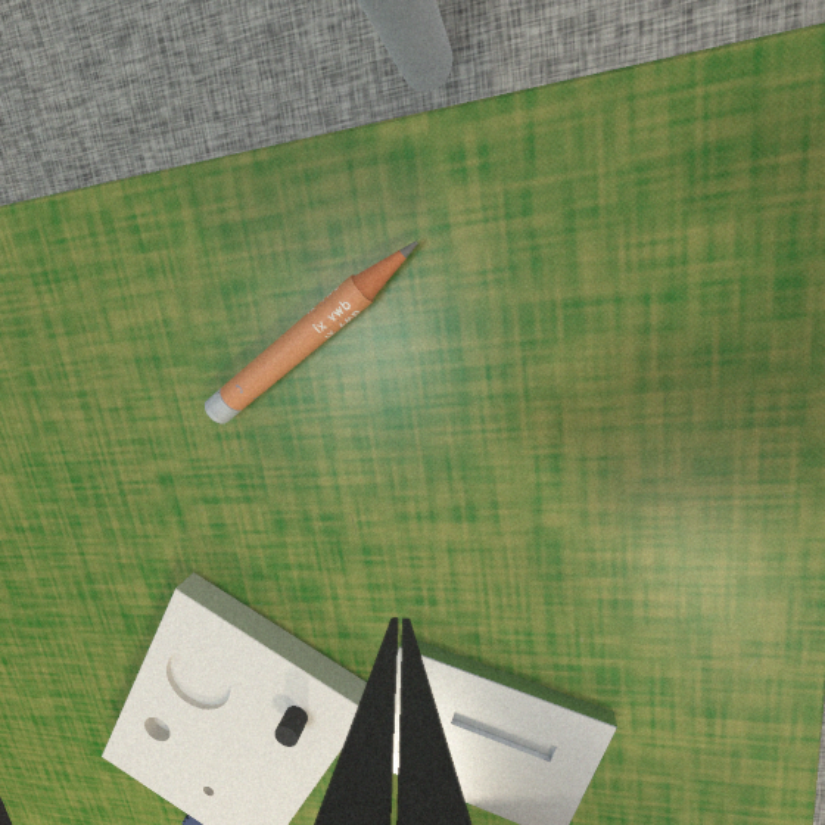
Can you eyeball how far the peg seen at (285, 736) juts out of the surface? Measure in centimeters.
1.5 centimetres
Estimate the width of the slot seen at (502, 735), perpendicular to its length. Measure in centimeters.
1.3 centimetres
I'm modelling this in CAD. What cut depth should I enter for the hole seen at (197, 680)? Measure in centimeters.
0.4 centimetres
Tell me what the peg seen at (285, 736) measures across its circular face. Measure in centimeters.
1.5 centimetres
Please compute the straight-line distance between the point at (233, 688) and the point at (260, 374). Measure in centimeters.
20.8 centimetres
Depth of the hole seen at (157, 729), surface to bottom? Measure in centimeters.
0.9 centimetres
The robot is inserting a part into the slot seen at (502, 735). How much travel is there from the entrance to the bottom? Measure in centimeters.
0.3 centimetres
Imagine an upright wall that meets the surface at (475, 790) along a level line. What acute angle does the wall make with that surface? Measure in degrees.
90 deg
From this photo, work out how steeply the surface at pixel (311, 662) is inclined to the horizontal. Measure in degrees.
90 deg
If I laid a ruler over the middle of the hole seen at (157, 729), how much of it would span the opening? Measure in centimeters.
2.1 centimetres
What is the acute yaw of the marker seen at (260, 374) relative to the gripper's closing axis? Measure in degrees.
40 deg
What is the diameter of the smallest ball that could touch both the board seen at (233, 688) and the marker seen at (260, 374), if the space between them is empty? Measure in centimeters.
11.4 centimetres
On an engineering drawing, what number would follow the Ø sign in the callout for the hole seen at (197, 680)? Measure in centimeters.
4.7 centimetres
